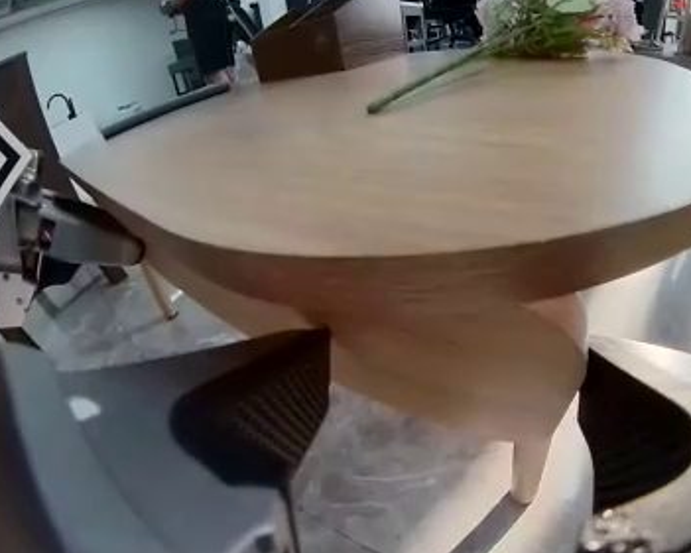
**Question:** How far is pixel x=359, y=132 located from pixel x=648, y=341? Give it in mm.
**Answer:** 577 mm

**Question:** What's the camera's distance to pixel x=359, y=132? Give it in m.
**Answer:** 0.098 m

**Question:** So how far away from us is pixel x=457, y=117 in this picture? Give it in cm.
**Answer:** 8.9 cm

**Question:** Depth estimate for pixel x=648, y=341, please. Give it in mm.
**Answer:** 348 mm

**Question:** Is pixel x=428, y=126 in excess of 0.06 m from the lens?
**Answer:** yes

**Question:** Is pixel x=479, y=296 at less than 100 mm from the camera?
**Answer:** yes

